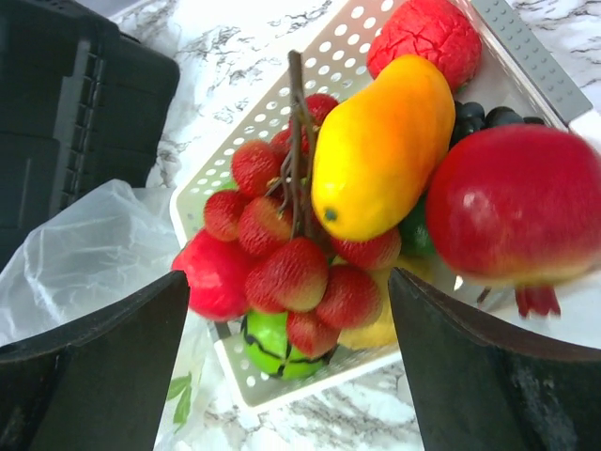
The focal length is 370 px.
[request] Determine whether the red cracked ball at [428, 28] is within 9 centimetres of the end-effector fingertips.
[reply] No
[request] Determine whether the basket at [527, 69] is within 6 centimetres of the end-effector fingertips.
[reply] No
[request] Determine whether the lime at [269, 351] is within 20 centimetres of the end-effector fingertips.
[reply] Yes
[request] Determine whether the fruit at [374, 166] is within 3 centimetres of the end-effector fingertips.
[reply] No
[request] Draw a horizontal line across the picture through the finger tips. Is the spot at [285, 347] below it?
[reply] Yes
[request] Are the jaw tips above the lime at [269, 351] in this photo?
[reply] Yes
